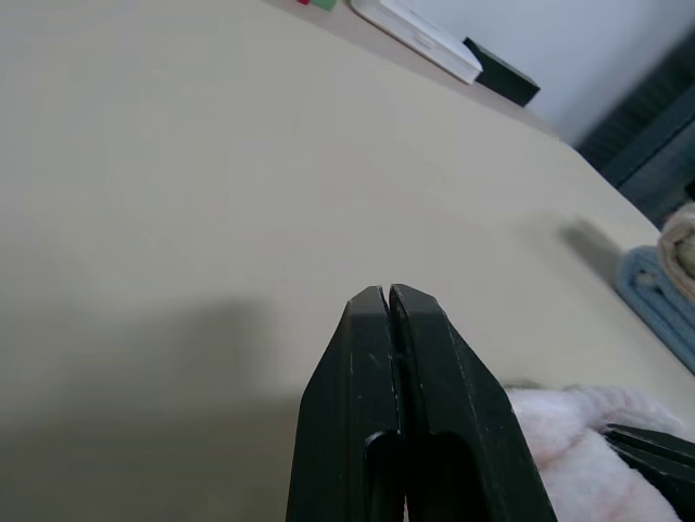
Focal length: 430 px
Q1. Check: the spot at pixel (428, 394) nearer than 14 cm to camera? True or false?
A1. True.

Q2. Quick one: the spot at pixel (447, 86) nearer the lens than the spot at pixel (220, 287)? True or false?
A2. False.

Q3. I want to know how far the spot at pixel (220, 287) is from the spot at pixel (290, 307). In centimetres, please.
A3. 2.2

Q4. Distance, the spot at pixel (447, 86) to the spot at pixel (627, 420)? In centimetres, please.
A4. 46.9

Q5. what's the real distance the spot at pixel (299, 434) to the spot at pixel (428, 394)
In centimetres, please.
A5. 2.0

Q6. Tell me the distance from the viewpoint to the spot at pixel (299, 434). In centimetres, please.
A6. 6.2

